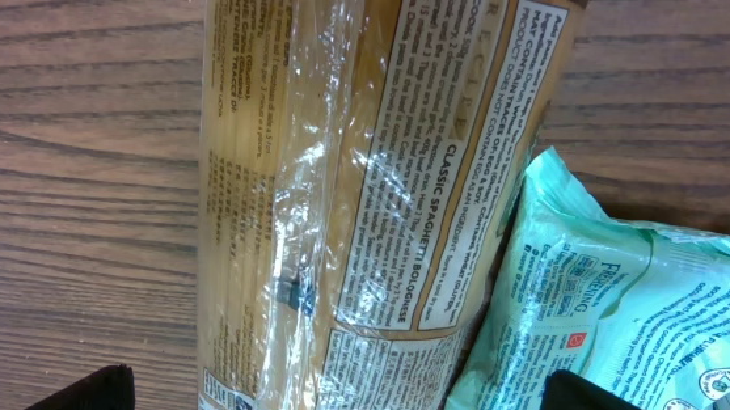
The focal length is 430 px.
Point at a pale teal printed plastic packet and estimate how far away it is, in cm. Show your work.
Location: (628, 301)
Edges: (491, 309), (729, 391)
Size in pixels = sqrt((729 - 491)**2 + (391 - 309)**2) = 252 px
Physical size ~ 6.8 cm
Depth = focal length * physical size / size in pixels = 430 * 6.8 / 252 = 11.6 cm
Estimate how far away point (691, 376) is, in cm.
11.8
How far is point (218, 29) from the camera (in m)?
0.09
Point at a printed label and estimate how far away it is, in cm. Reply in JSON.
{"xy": [387, 375], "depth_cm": 11.2}
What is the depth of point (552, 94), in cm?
11.2
